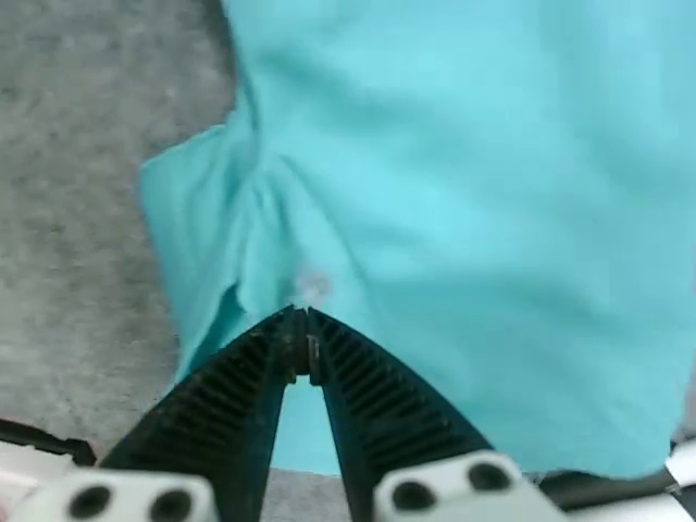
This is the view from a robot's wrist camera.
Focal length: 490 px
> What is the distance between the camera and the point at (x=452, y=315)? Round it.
Roughly 7in
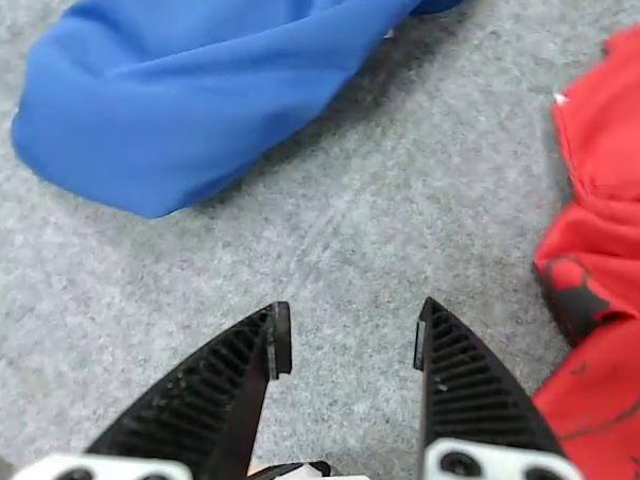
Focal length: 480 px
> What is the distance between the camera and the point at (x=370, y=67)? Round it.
Roughly 9in
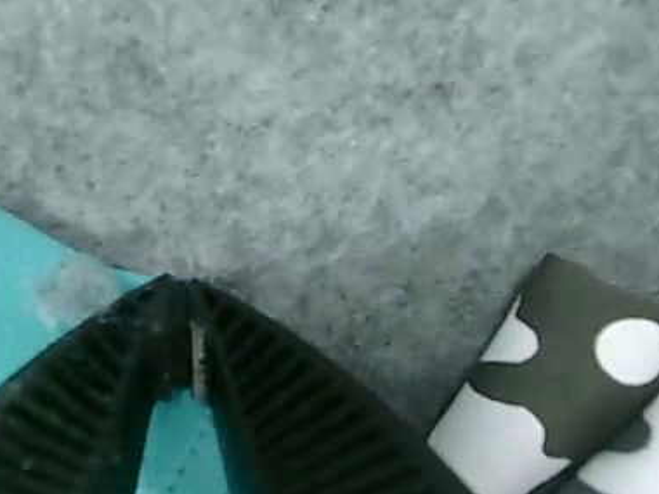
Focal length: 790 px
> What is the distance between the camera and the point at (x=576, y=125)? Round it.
Roughly 5in
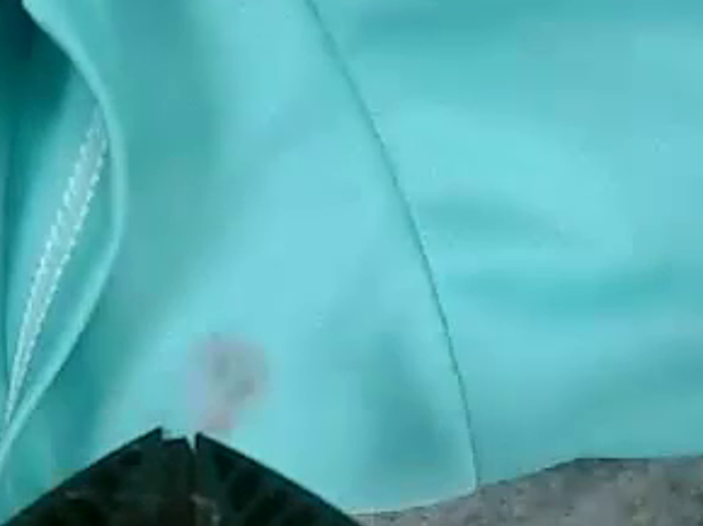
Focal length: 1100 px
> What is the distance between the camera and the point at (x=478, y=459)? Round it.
Roughly 8in
